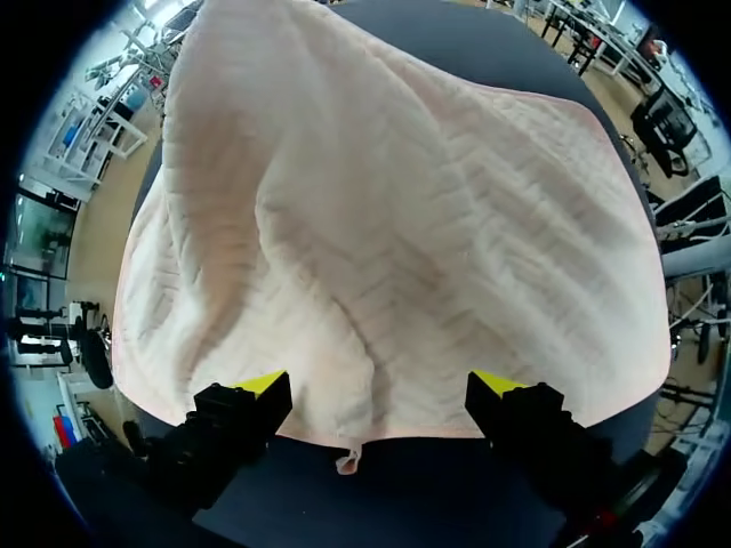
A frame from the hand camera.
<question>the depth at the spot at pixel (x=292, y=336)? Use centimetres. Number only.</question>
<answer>13.8</answer>
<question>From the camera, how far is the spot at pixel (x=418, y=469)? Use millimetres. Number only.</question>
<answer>124</answer>
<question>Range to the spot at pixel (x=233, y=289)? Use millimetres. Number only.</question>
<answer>148</answer>
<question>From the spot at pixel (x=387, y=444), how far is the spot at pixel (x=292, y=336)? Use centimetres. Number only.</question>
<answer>9.2</answer>
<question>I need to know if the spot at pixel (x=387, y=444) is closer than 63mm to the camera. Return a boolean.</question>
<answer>false</answer>
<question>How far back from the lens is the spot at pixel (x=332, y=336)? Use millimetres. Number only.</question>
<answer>134</answer>
